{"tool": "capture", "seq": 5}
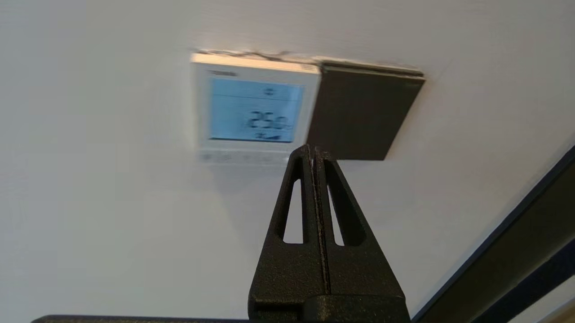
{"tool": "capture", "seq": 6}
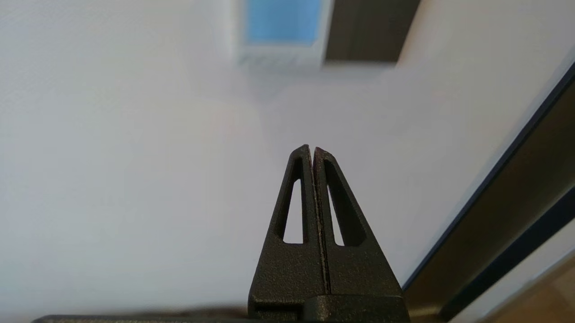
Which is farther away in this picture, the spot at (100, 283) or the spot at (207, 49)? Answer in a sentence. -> Checking the spot at (100, 283) against the spot at (207, 49), the farther from the camera turns out to be the spot at (100, 283).
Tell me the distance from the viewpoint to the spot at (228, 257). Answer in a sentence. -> In camera coordinates, the spot at (228, 257) has a depth of 518 millimetres.
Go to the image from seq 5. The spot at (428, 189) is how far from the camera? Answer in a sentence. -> In camera coordinates, the spot at (428, 189) has a depth of 305 millimetres.
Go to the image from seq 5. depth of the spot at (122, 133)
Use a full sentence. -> The distance between the camera and the spot at (122, 133) comes out to 196 millimetres.
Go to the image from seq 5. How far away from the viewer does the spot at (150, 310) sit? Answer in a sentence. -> From where the picture was taken, the spot at (150, 310) is about 361 millimetres away.
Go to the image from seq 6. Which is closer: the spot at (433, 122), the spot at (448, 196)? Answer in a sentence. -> Checking the spot at (433, 122) against the spot at (448, 196), the one with less depth is the spot at (433, 122).
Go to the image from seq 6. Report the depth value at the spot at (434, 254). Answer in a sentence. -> The estimated depth of the spot at (434, 254) from the camera is 652 millimetres.
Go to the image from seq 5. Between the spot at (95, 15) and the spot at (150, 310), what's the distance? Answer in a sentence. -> The 3D distance between the spot at (95, 15) and the spot at (150, 310) comes to 343 millimetres.
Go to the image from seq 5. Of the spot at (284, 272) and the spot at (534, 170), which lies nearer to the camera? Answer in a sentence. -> For the spot at (284, 272) versus the spot at (534, 170), closer to the camera is the spot at (284, 272).
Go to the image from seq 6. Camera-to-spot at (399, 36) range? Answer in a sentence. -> The range from the camera to the spot at (399, 36) is 266 millimetres.
